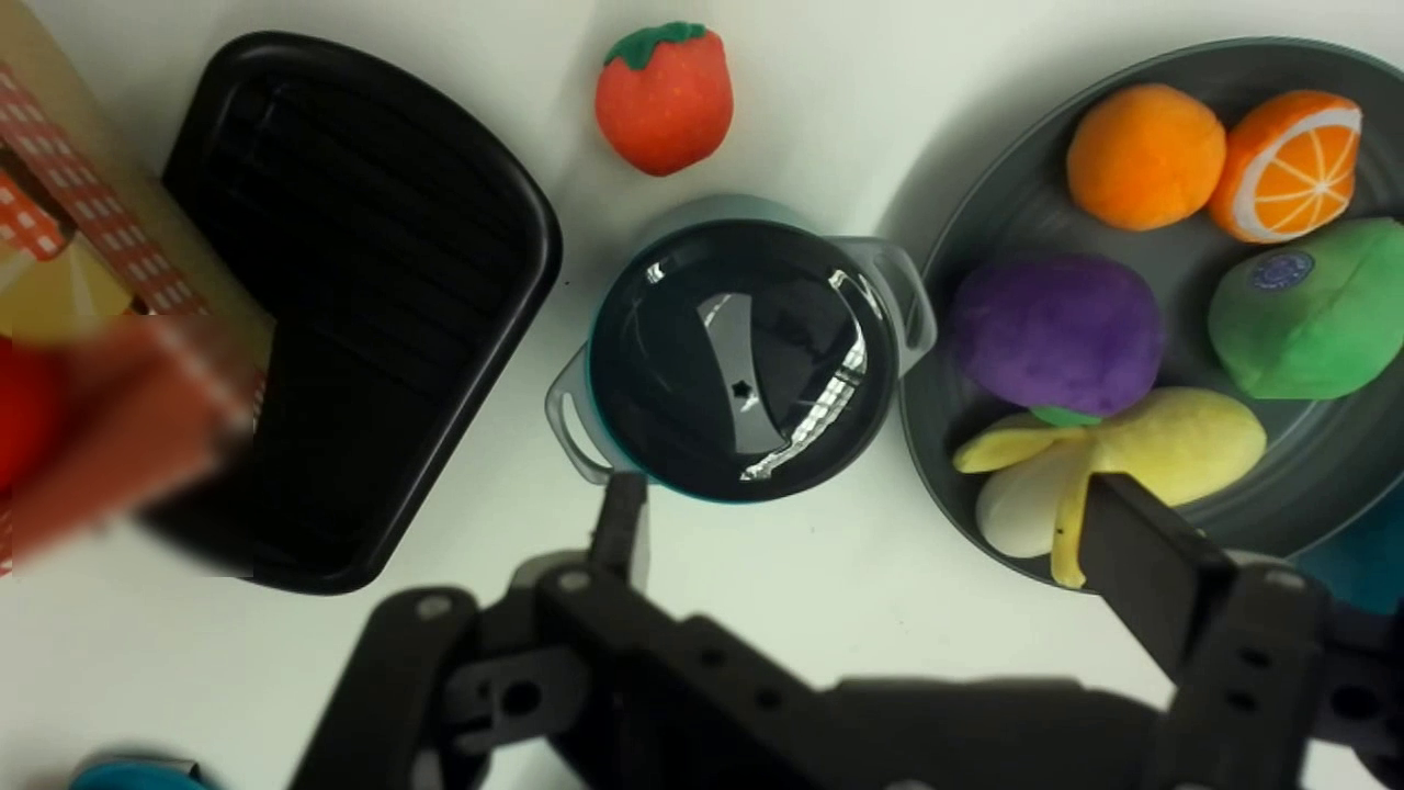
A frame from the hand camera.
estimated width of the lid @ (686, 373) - 11.2 cm
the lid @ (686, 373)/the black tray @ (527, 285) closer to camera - the lid
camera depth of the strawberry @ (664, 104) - 29.8 cm
